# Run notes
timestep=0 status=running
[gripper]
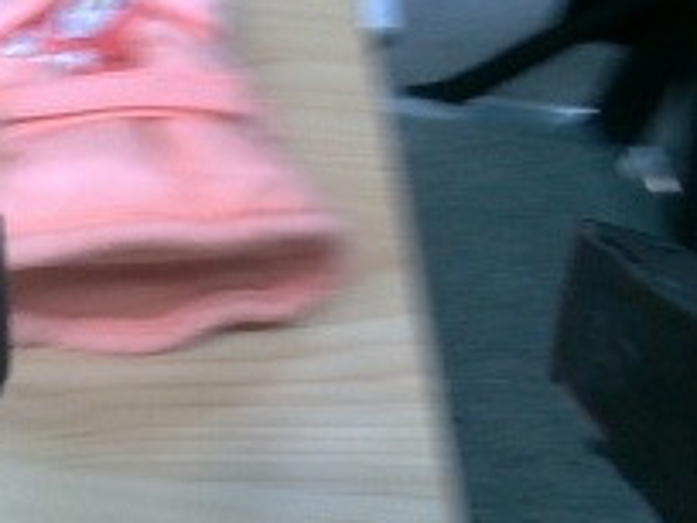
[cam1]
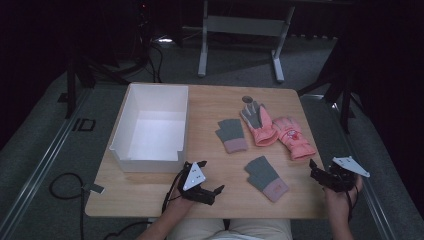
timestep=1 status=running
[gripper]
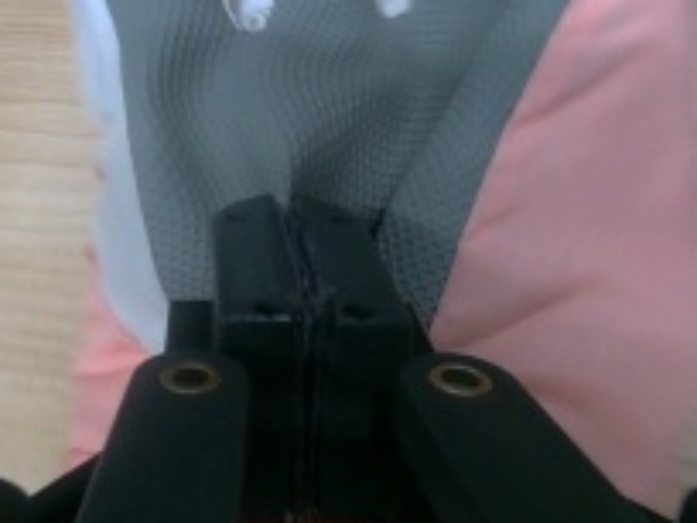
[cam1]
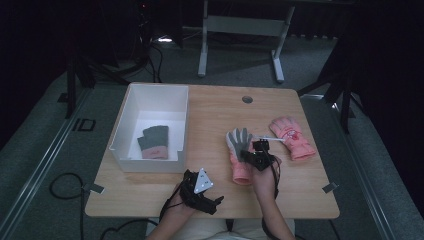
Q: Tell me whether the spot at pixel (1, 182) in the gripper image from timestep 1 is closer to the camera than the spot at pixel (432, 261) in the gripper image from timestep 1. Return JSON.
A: {"estimate": false}
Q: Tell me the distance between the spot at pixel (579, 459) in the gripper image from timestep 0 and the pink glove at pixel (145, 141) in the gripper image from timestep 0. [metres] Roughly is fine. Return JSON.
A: {"estimate_m": 0.88}
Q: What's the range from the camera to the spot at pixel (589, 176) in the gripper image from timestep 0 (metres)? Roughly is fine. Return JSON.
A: {"estimate_m": 1.35}
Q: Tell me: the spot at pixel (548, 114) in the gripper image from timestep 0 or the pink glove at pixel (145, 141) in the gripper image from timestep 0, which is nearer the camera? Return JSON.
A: {"estimate": "pink glove at pixel (145, 141) in the gripper image from timestep 0"}
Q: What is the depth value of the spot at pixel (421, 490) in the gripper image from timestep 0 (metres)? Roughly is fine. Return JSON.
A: {"estimate_m": 0.19}
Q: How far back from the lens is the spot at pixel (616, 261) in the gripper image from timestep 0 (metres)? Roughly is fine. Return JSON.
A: {"estimate_m": 0.09}
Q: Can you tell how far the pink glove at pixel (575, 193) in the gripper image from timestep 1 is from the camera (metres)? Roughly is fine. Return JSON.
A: {"estimate_m": 0.15}
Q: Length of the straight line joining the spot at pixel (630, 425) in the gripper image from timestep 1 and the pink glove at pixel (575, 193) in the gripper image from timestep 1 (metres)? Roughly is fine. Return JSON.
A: {"estimate_m": 0.04}
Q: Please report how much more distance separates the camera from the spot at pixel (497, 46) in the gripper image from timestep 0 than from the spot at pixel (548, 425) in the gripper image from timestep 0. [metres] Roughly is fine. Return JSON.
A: {"estimate_m": 0.59}
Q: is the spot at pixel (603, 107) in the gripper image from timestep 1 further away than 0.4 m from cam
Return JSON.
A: {"estimate": false}
